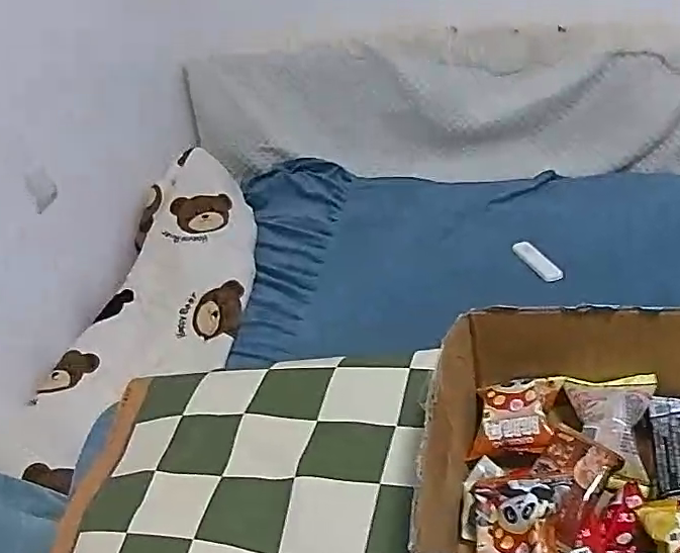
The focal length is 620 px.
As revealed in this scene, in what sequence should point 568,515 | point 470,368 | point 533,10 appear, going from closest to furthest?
point 568,515 < point 470,368 < point 533,10

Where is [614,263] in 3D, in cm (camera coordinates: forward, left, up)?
(145.5, -68.1, 4.8)

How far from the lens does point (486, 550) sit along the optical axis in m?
0.41

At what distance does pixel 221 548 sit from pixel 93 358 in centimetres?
84.2

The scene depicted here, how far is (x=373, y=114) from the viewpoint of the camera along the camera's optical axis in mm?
1820

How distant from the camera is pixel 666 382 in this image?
0.51 metres

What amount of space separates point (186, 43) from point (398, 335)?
3.689ft

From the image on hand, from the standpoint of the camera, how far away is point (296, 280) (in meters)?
1.53

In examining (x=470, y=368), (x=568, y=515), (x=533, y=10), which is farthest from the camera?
(x=533, y=10)

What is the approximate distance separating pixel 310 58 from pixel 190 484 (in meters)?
1.45

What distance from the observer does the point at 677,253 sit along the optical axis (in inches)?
57.59

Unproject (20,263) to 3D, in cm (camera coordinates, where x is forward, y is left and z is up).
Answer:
(113.4, 64.8, 5.7)

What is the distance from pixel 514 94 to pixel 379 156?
0.44 metres

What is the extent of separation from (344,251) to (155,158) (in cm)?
59.0

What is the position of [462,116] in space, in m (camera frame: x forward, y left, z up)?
(1.800, -0.340, 0.483)

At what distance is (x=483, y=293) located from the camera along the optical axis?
55.53 inches

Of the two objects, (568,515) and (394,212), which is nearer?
(568,515)

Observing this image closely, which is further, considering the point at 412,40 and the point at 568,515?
the point at 412,40

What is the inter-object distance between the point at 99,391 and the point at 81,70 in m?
0.72

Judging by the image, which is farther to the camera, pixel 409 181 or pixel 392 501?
pixel 409 181

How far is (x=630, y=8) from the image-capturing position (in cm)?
166.7

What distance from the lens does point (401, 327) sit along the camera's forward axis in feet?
4.43

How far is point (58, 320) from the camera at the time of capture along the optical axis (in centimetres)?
123.8
